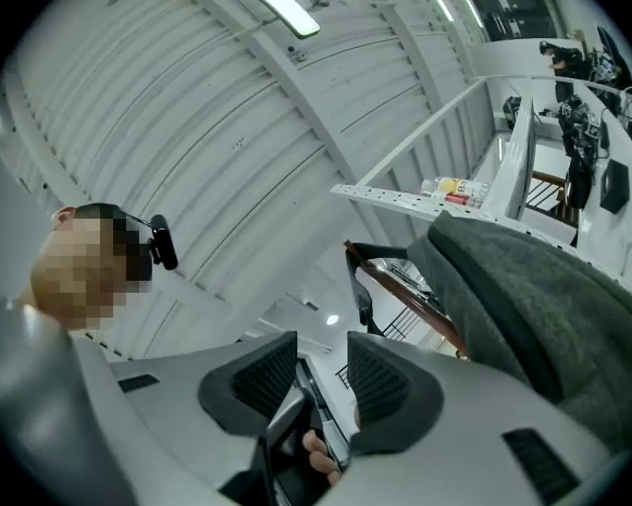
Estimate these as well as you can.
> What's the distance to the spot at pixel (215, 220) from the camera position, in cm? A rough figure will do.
129
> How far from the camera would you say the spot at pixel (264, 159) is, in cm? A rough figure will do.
126
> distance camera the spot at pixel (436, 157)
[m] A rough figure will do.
0.66
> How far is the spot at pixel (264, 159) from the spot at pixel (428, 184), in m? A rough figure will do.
1.31
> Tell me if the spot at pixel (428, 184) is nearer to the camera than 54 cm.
yes
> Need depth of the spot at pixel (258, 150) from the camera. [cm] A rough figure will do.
121
